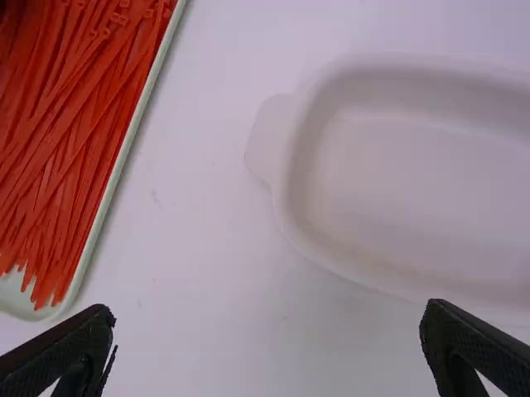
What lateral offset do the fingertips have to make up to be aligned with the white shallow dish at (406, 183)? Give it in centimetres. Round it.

Looks like 10 centimetres to the right.

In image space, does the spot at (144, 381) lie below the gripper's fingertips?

Yes.

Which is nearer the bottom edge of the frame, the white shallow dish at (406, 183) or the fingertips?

The fingertips are nearer the bottom of the frame than the white shallow dish at (406, 183).

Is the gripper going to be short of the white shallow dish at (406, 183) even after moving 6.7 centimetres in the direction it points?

Yes

